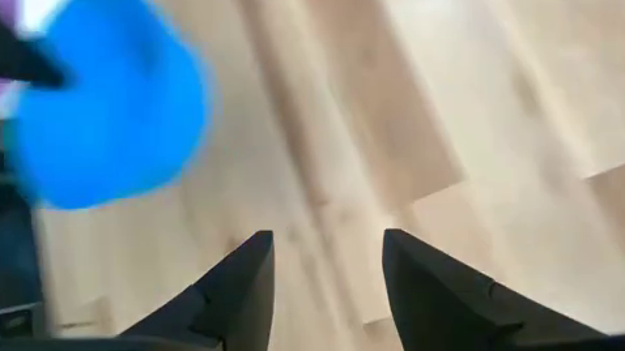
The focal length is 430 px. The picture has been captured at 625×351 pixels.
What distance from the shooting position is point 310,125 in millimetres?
255

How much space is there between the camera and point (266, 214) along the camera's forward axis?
0.885 feet

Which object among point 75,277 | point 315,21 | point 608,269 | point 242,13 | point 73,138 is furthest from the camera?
point 75,277

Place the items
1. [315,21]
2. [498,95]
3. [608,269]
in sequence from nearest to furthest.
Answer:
[608,269]
[498,95]
[315,21]

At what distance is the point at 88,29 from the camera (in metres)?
0.23

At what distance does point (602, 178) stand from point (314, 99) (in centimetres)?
14.8

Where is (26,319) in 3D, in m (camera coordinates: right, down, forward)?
(-0.273, 0.137, 0.391)

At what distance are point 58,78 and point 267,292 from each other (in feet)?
0.73

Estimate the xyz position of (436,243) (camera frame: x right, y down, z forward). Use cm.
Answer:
(6.0, 3.3, 21.2)

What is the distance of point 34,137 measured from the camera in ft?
0.76

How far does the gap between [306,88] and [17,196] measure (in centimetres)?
39.0

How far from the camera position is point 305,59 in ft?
0.86

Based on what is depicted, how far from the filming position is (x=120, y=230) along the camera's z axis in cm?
35.1

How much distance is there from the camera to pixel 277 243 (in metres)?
0.26

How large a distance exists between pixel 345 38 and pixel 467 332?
0.21 metres

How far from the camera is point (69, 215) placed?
1.304ft

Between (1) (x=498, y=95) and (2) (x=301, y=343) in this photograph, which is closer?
(1) (x=498, y=95)

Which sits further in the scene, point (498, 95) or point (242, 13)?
point (242, 13)

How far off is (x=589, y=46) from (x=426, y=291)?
160 mm

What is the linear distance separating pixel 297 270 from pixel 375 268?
0.05 metres

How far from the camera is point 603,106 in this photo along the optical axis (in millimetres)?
179

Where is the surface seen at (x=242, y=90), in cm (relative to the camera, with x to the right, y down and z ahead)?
(-4.8, -5.8, 28.7)

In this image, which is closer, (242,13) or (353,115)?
(353,115)
